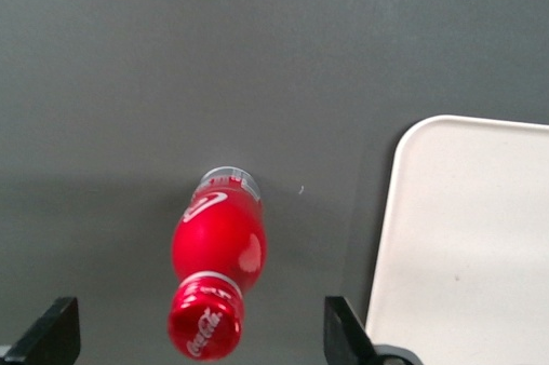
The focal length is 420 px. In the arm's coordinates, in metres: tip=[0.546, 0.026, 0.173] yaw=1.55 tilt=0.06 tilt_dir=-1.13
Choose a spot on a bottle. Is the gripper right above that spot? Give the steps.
Bottle: at (219, 239)
Spot straight below the gripper: (197, 304)
Error right in the picture ≈ 0.005 m
Error up in the picture ≈ 0.008 m
Picture right, in the arm's axes = (cos(yaw), sin(yaw)) = (cos(1.55), sin(1.55)) = (0.021, 1.000)
Picture up, in the arm's axes = (-sin(yaw), cos(yaw)) = (-1.000, 0.021)
Move = error right × picture right + error up × picture up = 0.005 × (0.021, 1.000) + 0.008 × (-1.000, 0.021) = (-0.008, 0.005) m
New position = tip + move = (0.546, 0.026) + (-0.008, 0.005) = (0.538, 0.031) m
Length of the move = √((-0.008)² + 0.005²) = 0.009 m
Lined up (within 0.02 m)? 0.009 < 0.02, so yes
